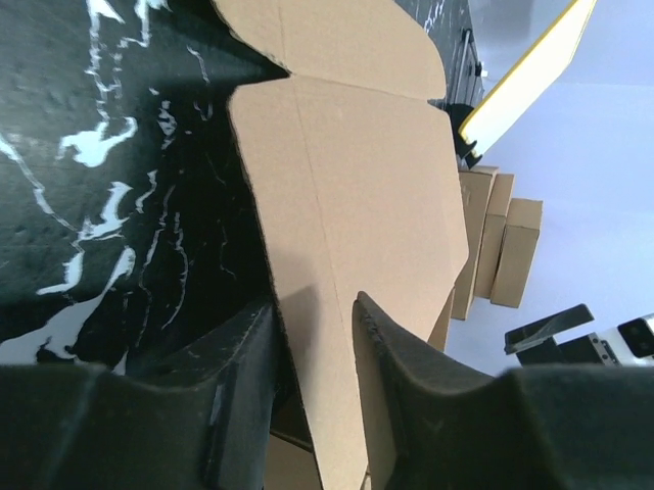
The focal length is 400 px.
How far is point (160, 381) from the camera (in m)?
0.068
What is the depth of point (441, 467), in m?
0.048
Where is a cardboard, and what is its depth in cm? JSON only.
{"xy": [503, 189], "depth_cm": 69.8}
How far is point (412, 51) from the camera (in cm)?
31.2
